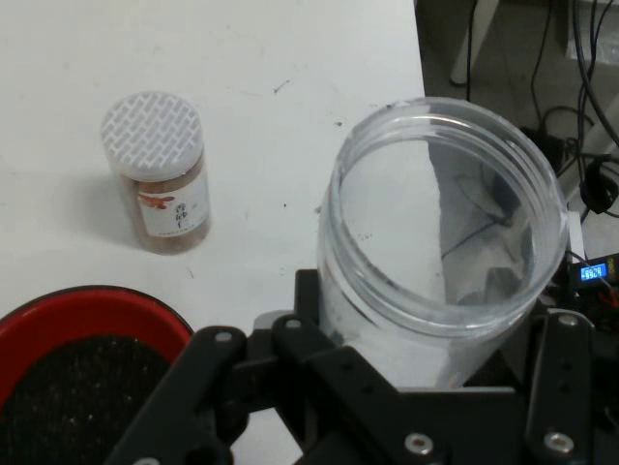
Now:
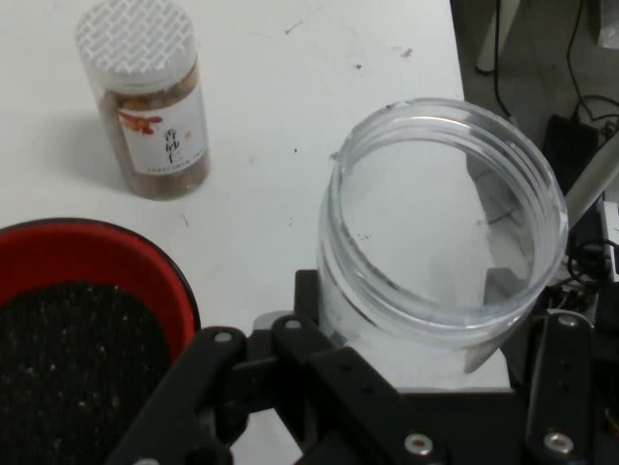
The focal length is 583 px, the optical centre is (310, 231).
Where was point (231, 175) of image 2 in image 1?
[230, 230]
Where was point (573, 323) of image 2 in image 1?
on the gripper
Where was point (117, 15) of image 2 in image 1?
[135, 112]
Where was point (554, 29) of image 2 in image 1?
[524, 41]
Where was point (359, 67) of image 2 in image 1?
[340, 124]
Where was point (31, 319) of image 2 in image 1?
[66, 372]
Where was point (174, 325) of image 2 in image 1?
hidden
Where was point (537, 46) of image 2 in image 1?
[507, 58]
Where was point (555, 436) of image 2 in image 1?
on the gripper
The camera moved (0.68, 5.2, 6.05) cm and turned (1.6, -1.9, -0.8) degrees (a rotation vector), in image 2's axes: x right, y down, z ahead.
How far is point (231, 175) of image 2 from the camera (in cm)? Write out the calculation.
Match in image 1: (230, 230)
Lens distortion: small
Without the rotation = (230, 230) rotated by (-1.6, 1.9, 0.8) degrees = (250, 245)
Parallax in y = 245 - 175 = 70 px
Pixels from centre = 245 - 231 = 14 px
Depth = (focal length * move down - pixels from centre * move ahead) / parallax = (583 * 5.2 - 14 * 6.05) / 70 = (3031.6 - 84.7) / 70 = 2946.9 / 70 = 42.1 cm
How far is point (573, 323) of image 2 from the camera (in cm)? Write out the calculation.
Match in image 1: it moves with the camera, so can't triangulate
Depth by eye: about 14.2 cm
